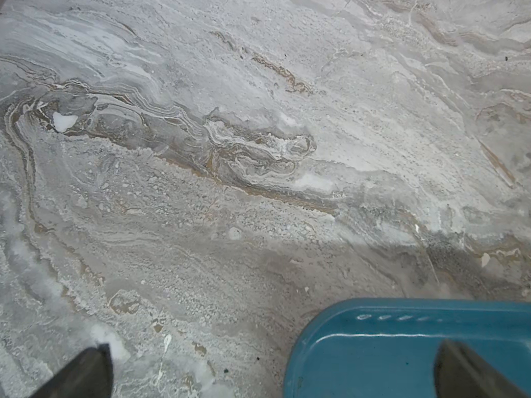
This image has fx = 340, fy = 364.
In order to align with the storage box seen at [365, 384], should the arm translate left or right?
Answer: Right.
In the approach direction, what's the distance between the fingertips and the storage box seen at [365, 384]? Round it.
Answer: Approx. 8 cm.
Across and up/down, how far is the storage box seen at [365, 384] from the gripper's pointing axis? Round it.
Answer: Right 6 cm / down 15 cm.
